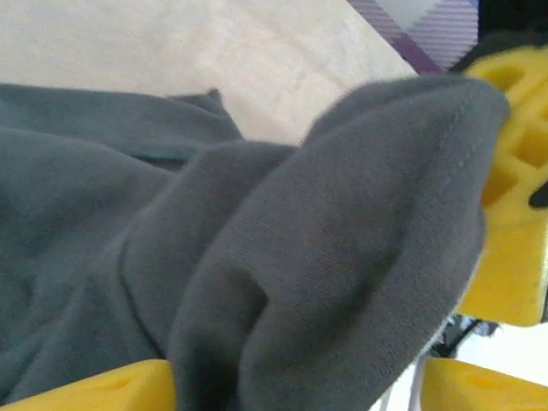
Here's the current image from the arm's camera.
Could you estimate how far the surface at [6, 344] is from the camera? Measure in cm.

22.1 cm.

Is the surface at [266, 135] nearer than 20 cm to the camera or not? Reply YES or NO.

NO.

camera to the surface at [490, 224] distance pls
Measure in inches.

3.3 in.

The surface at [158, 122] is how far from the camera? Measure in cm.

31.7 cm.

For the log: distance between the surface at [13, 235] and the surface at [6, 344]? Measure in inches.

2.1 in.

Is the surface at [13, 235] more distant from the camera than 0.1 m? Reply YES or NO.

YES.

